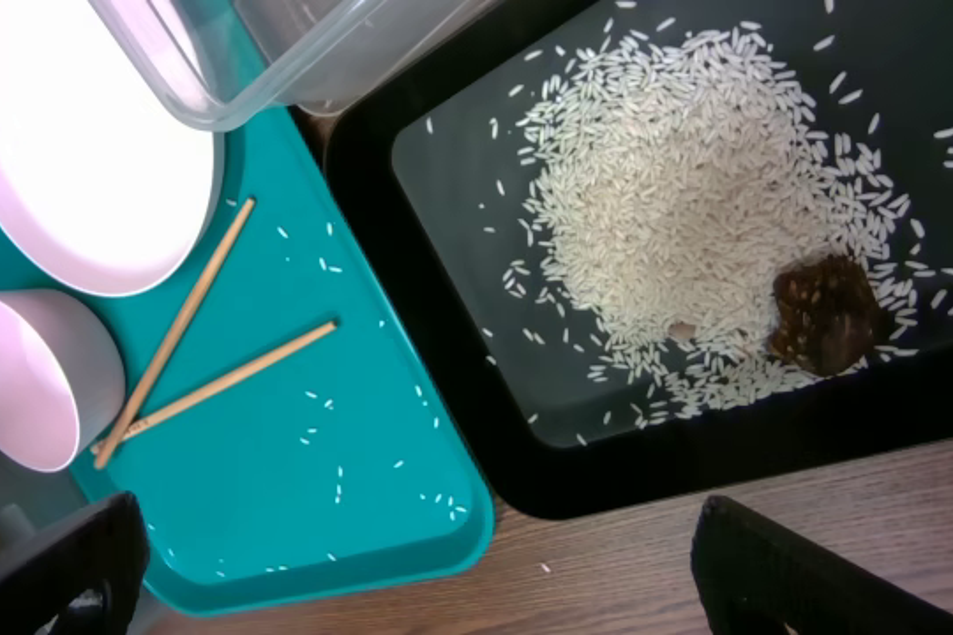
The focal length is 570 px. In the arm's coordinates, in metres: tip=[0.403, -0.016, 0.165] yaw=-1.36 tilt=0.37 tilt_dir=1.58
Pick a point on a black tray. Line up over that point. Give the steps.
Black tray: pixel (886, 408)
Where the gripper would land: (560, 269)
Gap right in the picture: about 0.123 m
Gap up in the picture: about -0.039 m
Picture right, in the arm's axes = (cos(yaw), sin(yaw)) = (cos(-1.36), sin(-1.36)) = (0.209, -0.978)
Picture up, in the arm's axes = (-sin(yaw), cos(yaw)) = (0.978, 0.209)
Move = gap right * picture right + gap up * picture up = 0.123 * (0.209, -0.978) + (-0.039) * (0.978, 0.209) = (-0.012, -0.128) m
Goal = tip + move = (0.403, -0.016) + (-0.012, -0.128) = (0.391, -0.144) m
Distance to move = sqrt((-0.012)^2 + (-0.128)^2) = 0.129 m
Lined up before moving (within 0.02 m)? 0.129 >= 0.02, so no
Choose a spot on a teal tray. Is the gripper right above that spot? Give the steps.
Teal tray: pixel (258, 544)
Where the gripper would land: (560, 269)
Gap right in the picture: about -0.177 m
Gap up in the picture: about -0.207 m
Picture right, in the arm's axes = (cos(yaw), sin(yaw)) = (cos(-1.36), sin(-1.36)) = (0.209, -0.978)
Picture up, in the arm's axes = (-sin(yaw), cos(yaw)) = (0.978, 0.209)
Move = gap right * picture right + gap up * picture up = -0.177 * (0.209, -0.978) + (-0.207) * (0.978, 0.209) = (-0.239, 0.130) m
Goal = tip + move = (0.403, -0.016) + (-0.239, 0.130) = (0.164, 0.114) m
Distance to move = sqrt((-0.239)^2 + 0.130^2) = 0.272 m
Lined up (within 0.02 m)? 0.272 >= 0.02, so no
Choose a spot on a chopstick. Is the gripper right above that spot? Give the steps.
Chopstick: pixel (207, 276)
Where the gripper would land: (560, 269)
Gap right in the picture: about -0.185 m
Gap up in the picture: about -0.023 m
Picture right, in the arm's axes = (cos(yaw), sin(yaw)) = (cos(-1.36), sin(-1.36)) = (0.209, -0.978)
Picture up, in the arm's axes = (-sin(yaw), cos(yaw)) = (0.978, 0.209)
Move = gap right * picture right + gap up * picture up = -0.185 * (0.209, -0.978) + (-0.023) * (0.978, 0.209) = (-0.061, 0.176) m
Goal = tip + move = (0.403, -0.016) + (-0.061, 0.176) = (0.342, 0.160) m
Distance to move = sqrt((-0.061)^2 + 0.176^2) = 0.186 m
Lined up (within 0.02 m)? 0.186 >= 0.02, so no
